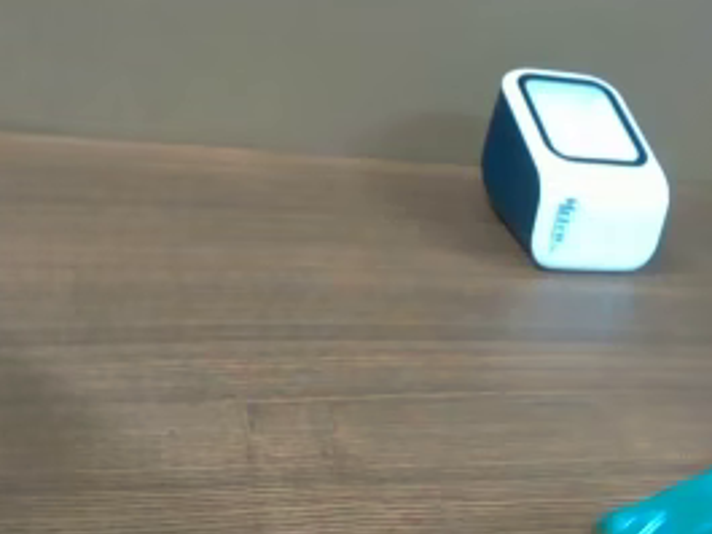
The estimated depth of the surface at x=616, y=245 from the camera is 54 centimetres.
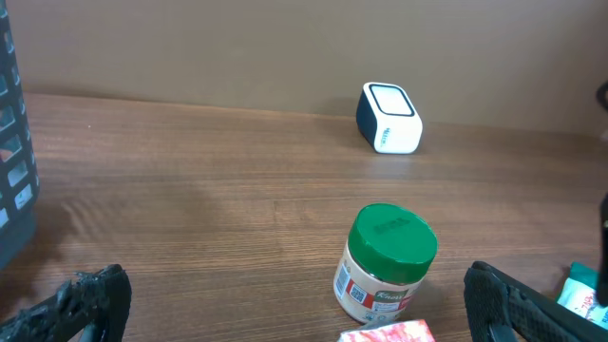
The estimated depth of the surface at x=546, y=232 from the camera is 42 centimetres.
